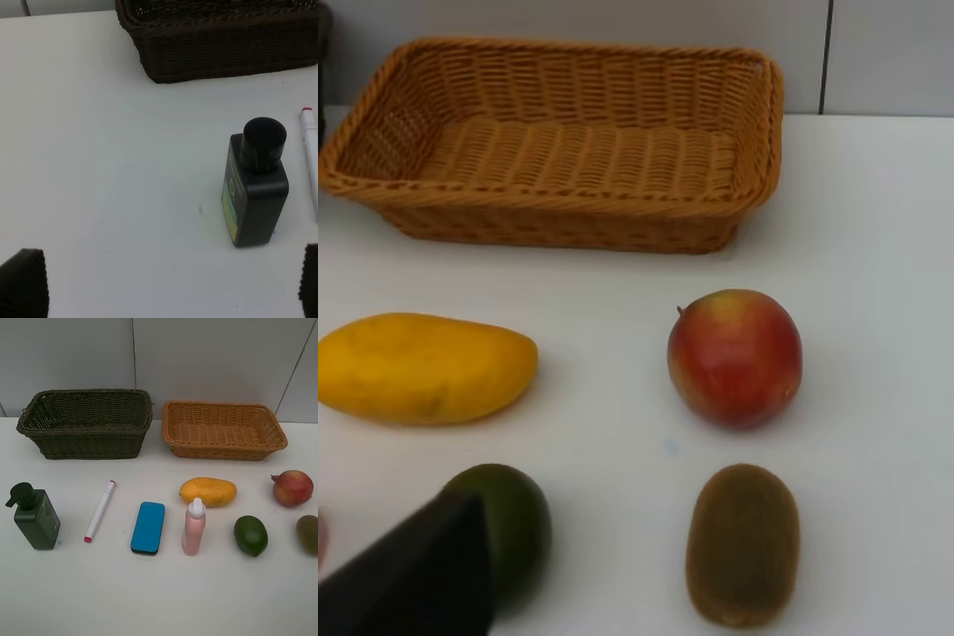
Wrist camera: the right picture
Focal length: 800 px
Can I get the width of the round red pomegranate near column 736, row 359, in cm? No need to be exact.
7 cm
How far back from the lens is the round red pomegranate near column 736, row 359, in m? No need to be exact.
0.41 m
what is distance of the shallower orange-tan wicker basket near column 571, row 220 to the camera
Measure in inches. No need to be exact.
21 in
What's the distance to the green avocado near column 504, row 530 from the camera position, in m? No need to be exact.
0.37 m
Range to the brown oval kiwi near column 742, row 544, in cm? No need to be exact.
37 cm
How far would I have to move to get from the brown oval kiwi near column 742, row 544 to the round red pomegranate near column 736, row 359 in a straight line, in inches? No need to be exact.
4 in
